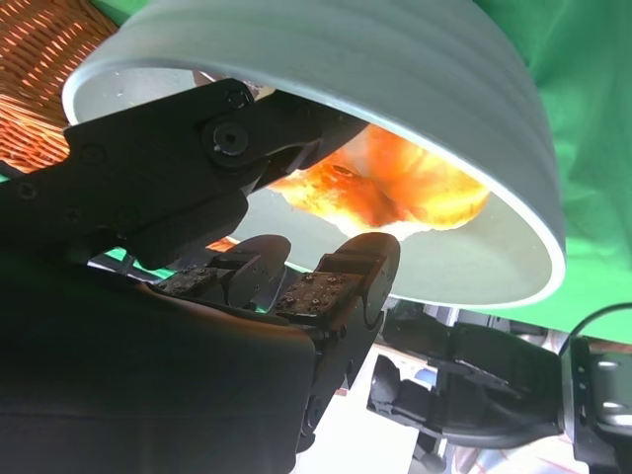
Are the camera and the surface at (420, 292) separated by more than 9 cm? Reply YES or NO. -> YES
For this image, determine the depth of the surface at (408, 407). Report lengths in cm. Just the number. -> 25.8
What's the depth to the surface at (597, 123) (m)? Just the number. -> 0.181
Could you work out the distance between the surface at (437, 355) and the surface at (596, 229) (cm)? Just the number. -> 14.6
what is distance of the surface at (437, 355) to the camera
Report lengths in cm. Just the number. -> 24.4
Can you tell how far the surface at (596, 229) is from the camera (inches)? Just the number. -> 10.5
